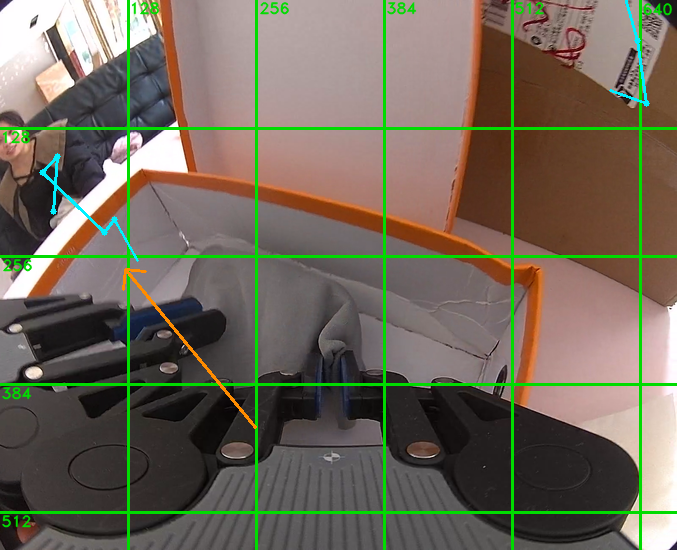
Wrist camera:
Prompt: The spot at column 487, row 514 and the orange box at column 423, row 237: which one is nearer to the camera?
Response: The spot at column 487, row 514.

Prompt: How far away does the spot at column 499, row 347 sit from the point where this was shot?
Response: 15.6 centimeters.

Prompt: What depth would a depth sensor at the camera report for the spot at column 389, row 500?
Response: 4.3 centimeters.

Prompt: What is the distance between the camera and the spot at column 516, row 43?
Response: 11.2 centimeters.

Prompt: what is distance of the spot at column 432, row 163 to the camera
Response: 15.3 centimeters.

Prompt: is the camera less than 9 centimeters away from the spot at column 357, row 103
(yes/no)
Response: No.

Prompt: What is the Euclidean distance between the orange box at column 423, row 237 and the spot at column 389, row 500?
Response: 11.8 centimeters.

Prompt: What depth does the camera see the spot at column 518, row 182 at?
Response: 18.5 centimeters.

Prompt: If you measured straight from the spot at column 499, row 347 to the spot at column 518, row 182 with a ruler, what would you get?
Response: 11.7 centimeters.

